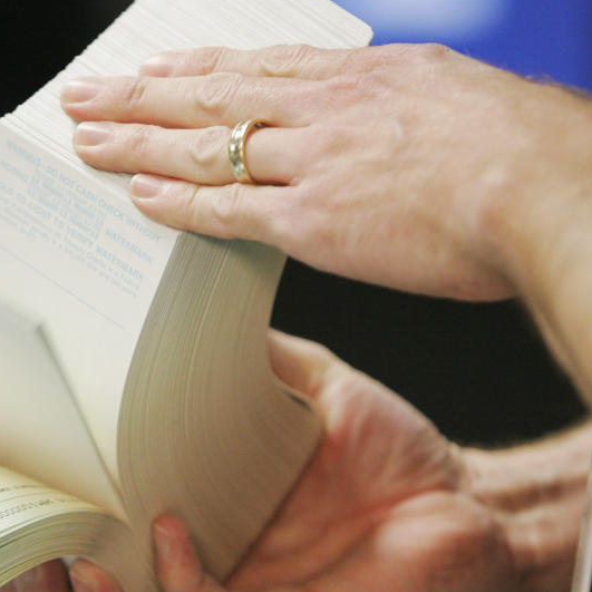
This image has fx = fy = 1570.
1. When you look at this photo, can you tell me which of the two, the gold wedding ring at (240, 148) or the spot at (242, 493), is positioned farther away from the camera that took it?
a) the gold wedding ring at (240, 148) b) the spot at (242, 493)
b
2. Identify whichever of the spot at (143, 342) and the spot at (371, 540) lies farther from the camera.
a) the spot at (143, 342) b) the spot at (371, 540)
b
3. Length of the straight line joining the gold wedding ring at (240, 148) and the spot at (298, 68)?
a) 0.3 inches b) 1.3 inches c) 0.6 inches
b
